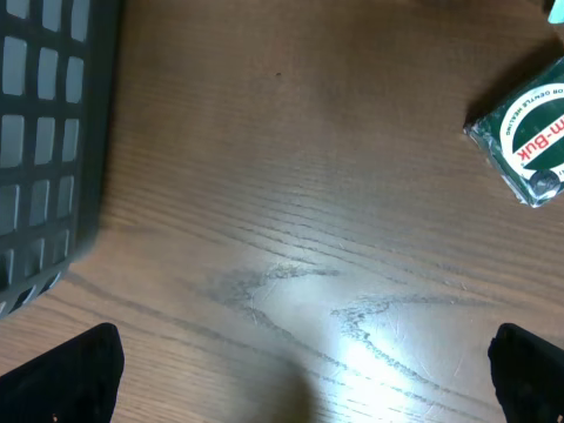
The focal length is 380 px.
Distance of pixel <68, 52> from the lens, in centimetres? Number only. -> 22.4
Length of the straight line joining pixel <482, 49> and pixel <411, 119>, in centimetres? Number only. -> 5.8
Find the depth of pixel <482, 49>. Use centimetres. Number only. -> 22.9
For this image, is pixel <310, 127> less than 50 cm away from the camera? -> Yes.
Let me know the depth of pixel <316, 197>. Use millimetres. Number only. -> 269
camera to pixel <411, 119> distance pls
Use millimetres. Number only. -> 245
